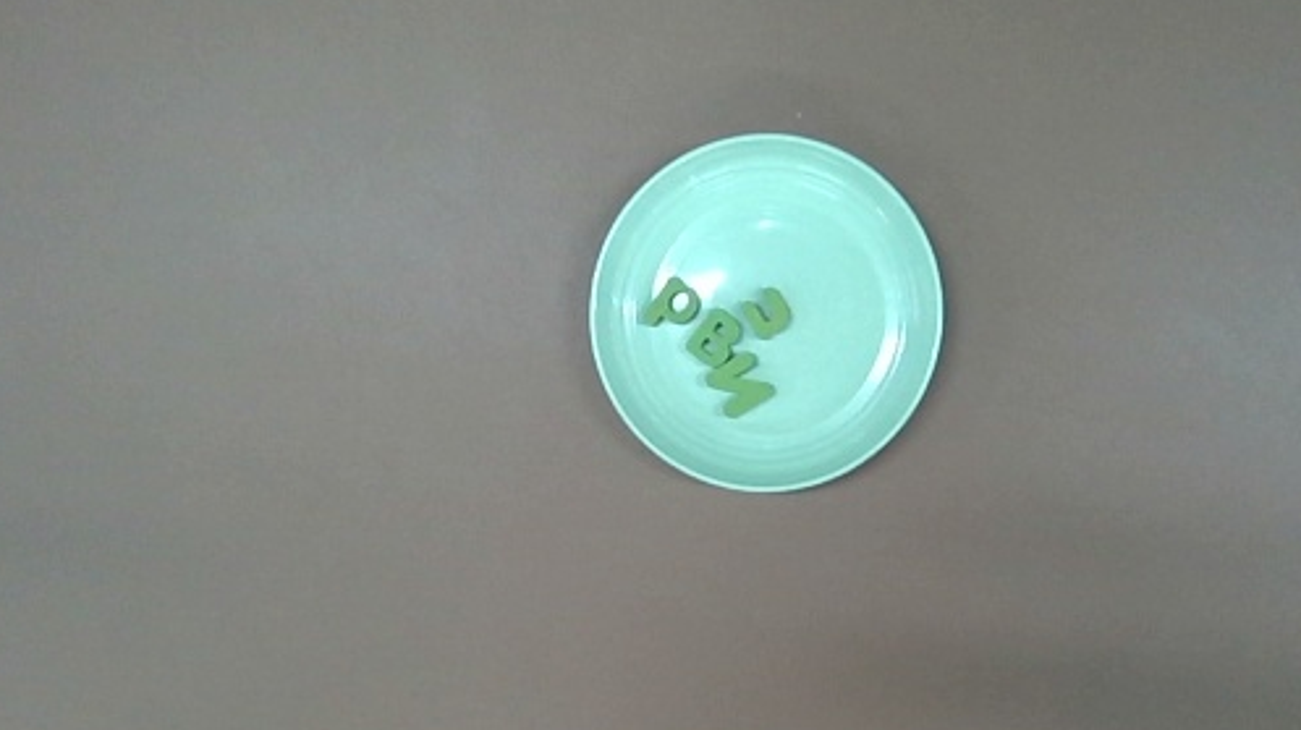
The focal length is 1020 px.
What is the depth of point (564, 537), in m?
0.626
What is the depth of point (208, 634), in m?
0.647
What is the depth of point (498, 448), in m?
0.619
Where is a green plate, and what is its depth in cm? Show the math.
Pixel: (765, 299)
Endpoints: (766, 134), (766, 490)
Size in the image = 490 - 134 = 356 px
True size ~ 19.9 cm
Distance = focal length * true size / size in the image = 1020 * 19.9 / 356 = 57.0 cm
